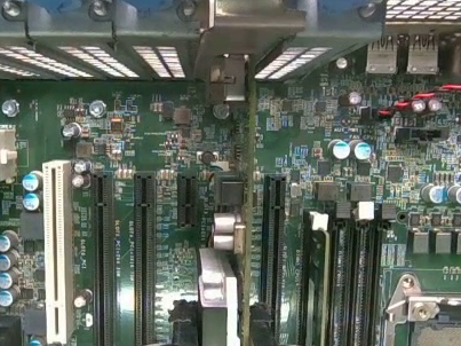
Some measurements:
Q: Work out how far the gpu is from the camera's viewpoint. Report lengths in millimetres. Number only.
A: 131
Q: How much jaw opening does the white connector strip require? Report lengths in millimetres. Number only.
A: 13
Q: What's the length of the vector from the white connector strip at (58, 250) to the green motherboard at (161, 130)? Report lengths in millimetres. Number only.
A: 74
Q: What's the distance to the square processor socket from the camera position? Report lengths in millimetres. Number only.
A: 220
